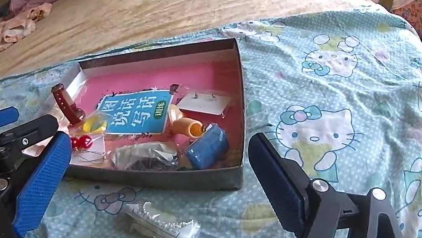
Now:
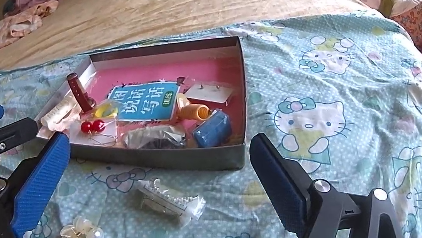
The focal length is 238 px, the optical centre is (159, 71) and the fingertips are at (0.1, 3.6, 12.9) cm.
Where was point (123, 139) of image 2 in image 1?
[111, 158]
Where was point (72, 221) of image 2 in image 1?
out of view
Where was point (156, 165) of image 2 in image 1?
[147, 184]
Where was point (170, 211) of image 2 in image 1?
out of view
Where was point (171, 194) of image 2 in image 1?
[162, 219]
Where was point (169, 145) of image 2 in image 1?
[159, 165]
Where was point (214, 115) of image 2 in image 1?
[209, 131]
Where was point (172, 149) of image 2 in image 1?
[161, 171]
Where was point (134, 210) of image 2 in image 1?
[124, 234]
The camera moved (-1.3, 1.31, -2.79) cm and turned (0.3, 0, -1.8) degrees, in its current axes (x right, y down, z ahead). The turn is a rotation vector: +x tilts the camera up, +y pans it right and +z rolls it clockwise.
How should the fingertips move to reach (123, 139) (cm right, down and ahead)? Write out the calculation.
In image 1: (111, 158)
Lens distortion: too large to triangulate
Depth by eye: about 26.6 cm
Right of the camera: about -4.2 cm
Down from the camera: about 8.0 cm
From the fingertips = (right, down, depth) - fingertips = (-4.2, 8.0, 26.6) - (0.1, 3.6, 12.9) = (-4.3, 4.4, 13.7) cm
Would the fingertips close on that exact spot? no
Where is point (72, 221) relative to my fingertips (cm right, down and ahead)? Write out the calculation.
In image 1: out of view, so can't triangulate
Depth by eye: about 21.7 cm
Right of the camera: about -9.9 cm
Down from the camera: about 17.0 cm
From the fingertips = (right, down, depth) - fingertips = (-9.9, 17.0, 21.7) - (0.1, 3.6, 12.9) = (-10.0, 13.4, 8.8) cm
Would the fingertips close on that exact spot? no
